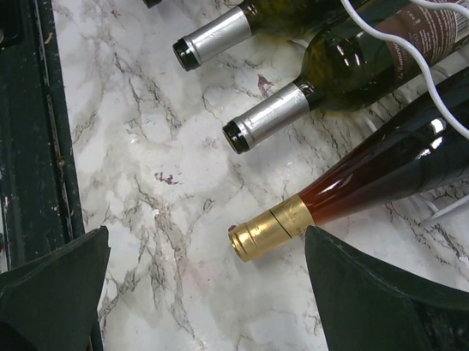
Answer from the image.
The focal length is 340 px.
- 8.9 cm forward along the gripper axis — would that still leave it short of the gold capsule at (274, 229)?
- no
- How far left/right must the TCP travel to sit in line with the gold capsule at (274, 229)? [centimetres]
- About 4.8 cm to the right, I think.
